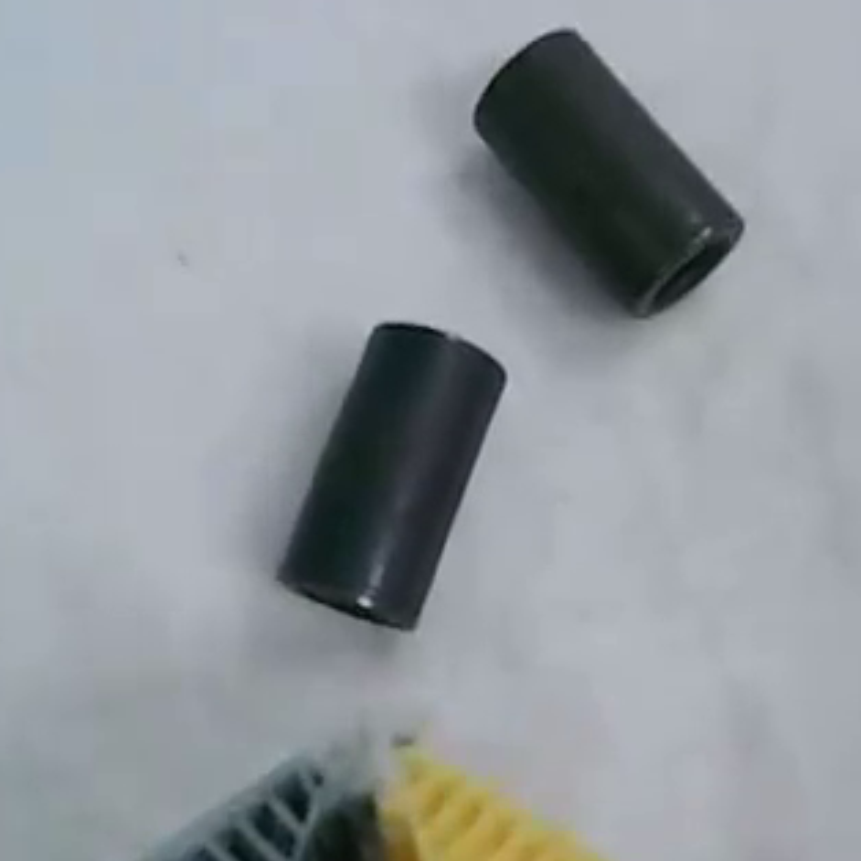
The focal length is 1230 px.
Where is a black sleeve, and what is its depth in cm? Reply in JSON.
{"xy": [393, 473], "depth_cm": 14.4}
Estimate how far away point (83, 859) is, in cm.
15.1
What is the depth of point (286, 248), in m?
0.17
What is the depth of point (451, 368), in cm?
14.7
